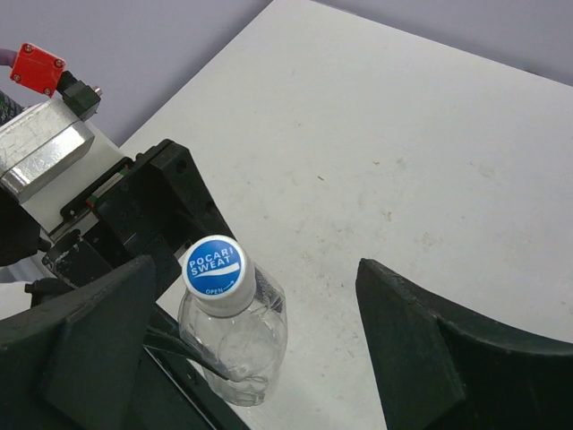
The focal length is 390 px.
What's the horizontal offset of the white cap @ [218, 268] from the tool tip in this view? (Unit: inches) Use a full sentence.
Lining my fingers up with the white cap @ [218, 268] takes a sideways move of 0.6 in left.
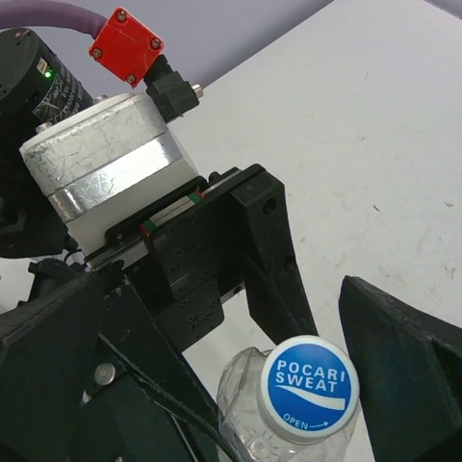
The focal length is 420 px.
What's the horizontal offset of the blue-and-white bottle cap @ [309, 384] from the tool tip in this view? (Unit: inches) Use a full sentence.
Lining my fingers up with the blue-and-white bottle cap @ [309, 384] takes a sideways move of 1.0 in right.
